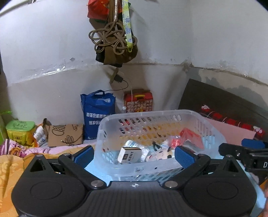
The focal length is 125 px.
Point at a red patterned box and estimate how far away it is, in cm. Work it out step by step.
Position in the image: (138, 101)
Edges: (123, 101), (153, 99)
Apparent size = sqrt((153 - 123)**2 + (101 - 99)**2) = 30 px
Actual size ~ 27.5 cm
Distance from the camera = focal length * actual size / apparent size = 125 * 27.5 / 30 = 114.6 cm
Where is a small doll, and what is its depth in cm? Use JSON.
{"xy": [159, 154], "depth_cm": 25.3}
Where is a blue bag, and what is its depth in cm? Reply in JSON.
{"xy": [98, 115], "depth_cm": 88.3}
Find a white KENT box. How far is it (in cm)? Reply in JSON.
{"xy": [129, 155], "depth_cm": 28.0}
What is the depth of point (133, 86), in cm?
107.0
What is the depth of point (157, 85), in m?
1.158
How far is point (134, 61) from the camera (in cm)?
97.6
